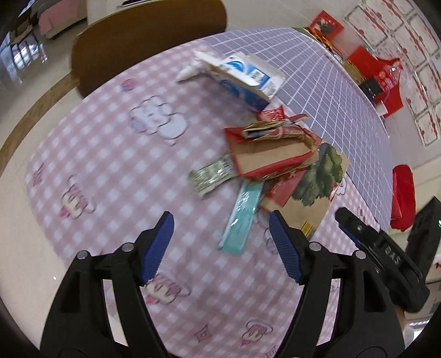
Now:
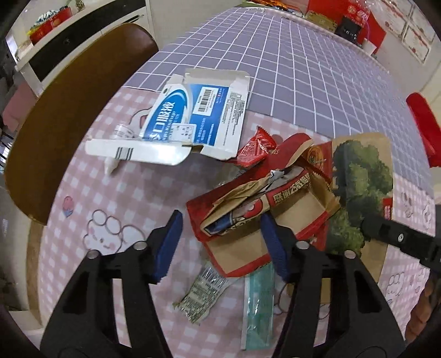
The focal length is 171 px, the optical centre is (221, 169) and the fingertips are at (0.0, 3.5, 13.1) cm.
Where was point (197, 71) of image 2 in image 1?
[254, 58]
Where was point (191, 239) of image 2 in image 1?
[218, 138]
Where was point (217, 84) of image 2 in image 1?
[264, 72]
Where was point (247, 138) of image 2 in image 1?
[270, 108]
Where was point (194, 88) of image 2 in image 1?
[249, 66]
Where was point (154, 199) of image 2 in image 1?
[204, 107]
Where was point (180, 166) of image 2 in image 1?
[227, 99]
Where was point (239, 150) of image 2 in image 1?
[263, 111]
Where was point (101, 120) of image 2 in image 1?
[179, 50]
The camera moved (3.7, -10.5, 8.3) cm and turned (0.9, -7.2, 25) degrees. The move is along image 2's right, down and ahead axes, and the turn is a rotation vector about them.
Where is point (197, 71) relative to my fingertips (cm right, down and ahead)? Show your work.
Same point in image 1: (254, 58)
Lens distortion: large, but it mostly cancels out here
With the camera's turn undone = (254, 58) rotated by (-0.9, 7.2, -25) degrees = (225, 52)
Parallax in x = 225 - 197 = 28 px
Pixels from centre = 225 - 221 = 4 px
Depth = (focal length * move right - pixels from centre * move ahead) / parallax = (171 * 3.7 - 4 * 8.3) / 28 = (632.7 - 33.2) / 28 = 599.5 / 28 = 21.4 cm
Right of the camera ≈ -3.5 cm
Down from the camera ≈ -14.0 cm
From the fingertips = (right, down, depth) - fingertips = (-3.5, -14.0, 21.4) - (0.0, 3.5, 13.1) = (-3.5, -17.5, 8.3) cm
If I closed now, would that point be between the fingertips? no
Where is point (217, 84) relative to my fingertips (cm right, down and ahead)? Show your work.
Same point in image 1: (264, 72)
Lens distortion: too large to triangulate
Depth by eye ≈ 21.2 cm
Right of the camera ≈ -0.6 cm
Down from the camera ≈ -11.5 cm
From the fingertips = (right, down, depth) - fingertips = (-0.6, -11.5, 21.2) - (0.0, 3.5, 13.1) = (-0.6, -15.0, 8.1) cm
If I closed now, would that point be between the fingertips? no
